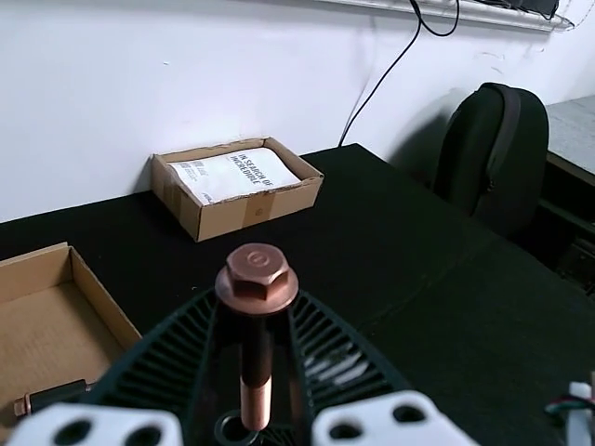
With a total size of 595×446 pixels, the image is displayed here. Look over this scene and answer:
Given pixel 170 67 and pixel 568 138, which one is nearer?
pixel 170 67

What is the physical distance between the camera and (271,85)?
547mm

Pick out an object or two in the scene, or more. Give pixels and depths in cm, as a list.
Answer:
- copper bolt (256, 280): 10.6 cm
- dark chair (497, 153): 85.8 cm
- cardboard box (88, 297): 36.2 cm

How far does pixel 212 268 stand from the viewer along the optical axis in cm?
43.8

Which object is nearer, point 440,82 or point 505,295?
point 505,295

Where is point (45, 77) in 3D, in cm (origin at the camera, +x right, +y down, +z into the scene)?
(-22.0, -12.7, 36.5)

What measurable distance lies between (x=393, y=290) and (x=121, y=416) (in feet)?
1.411

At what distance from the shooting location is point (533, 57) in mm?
1076

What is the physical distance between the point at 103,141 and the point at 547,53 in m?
1.161

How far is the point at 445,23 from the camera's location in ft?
2.385

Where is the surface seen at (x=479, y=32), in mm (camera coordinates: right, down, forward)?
(354, -375, 824)

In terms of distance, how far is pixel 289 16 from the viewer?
502mm

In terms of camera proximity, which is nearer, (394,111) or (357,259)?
(357,259)

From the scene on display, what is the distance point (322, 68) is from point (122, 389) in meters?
0.571

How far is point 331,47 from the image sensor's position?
0.581m

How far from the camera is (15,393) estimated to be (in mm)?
298

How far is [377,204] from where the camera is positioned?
62.2cm

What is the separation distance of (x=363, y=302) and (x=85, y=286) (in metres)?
0.270
